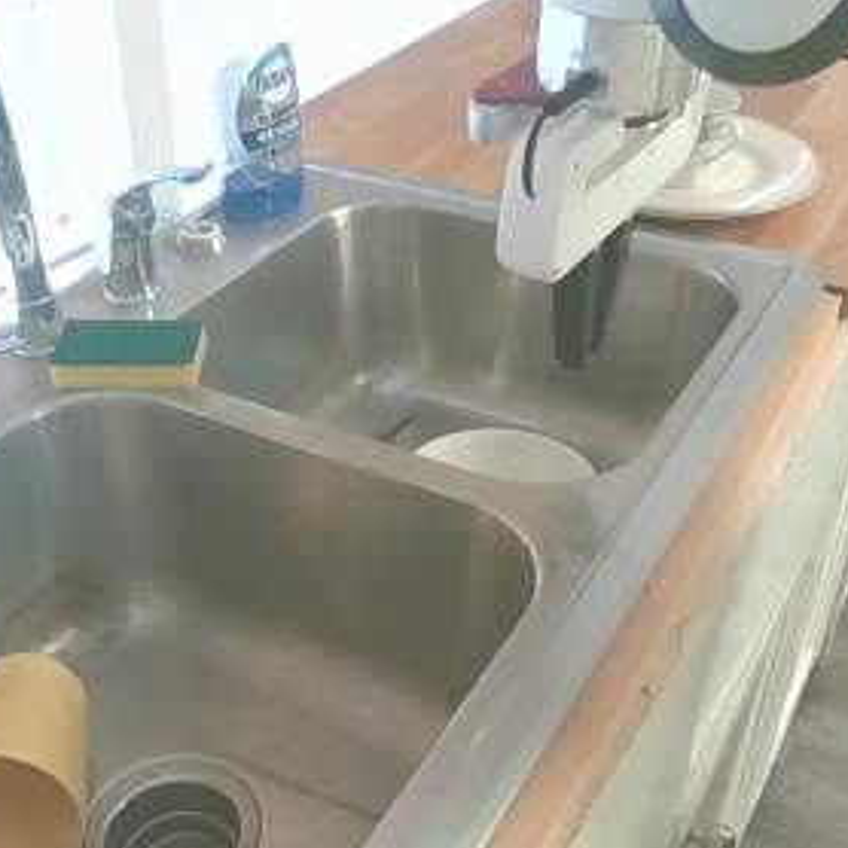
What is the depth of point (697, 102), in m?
0.730
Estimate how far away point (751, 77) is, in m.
0.521
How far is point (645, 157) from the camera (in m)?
0.693
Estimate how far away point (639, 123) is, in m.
0.646
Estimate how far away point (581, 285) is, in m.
0.700
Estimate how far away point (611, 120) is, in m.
0.633
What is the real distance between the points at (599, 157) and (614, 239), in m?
0.096
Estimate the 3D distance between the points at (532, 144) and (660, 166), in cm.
15.8
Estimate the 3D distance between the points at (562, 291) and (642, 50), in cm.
15.3
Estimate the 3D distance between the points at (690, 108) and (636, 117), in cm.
10.4
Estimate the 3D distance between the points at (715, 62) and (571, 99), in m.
0.102
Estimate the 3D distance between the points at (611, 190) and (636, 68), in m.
0.073
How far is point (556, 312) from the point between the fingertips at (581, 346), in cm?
4.6
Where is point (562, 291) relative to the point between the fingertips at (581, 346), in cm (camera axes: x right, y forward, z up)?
-2.1, -5.0, 3.0
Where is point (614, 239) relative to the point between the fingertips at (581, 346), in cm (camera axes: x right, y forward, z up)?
1.4, -3.4, 6.3
